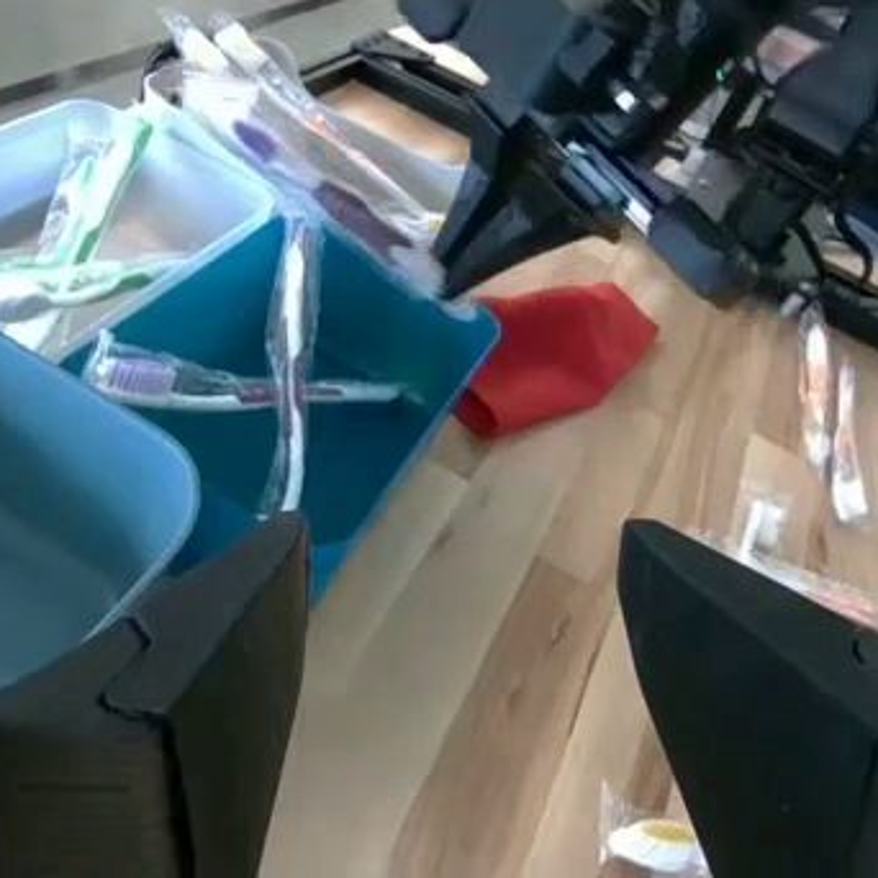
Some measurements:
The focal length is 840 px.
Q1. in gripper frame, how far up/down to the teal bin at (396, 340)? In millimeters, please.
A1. 52mm down

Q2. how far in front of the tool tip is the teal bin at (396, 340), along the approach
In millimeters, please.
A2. roughly 324mm

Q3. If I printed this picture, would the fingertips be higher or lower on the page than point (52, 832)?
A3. higher

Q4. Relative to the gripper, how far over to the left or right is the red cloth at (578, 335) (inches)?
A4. 4in right

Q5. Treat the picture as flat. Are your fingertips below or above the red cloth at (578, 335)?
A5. below

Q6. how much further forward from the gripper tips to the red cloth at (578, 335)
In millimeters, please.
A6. roughly 383mm

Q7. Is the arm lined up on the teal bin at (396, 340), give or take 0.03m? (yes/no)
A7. no

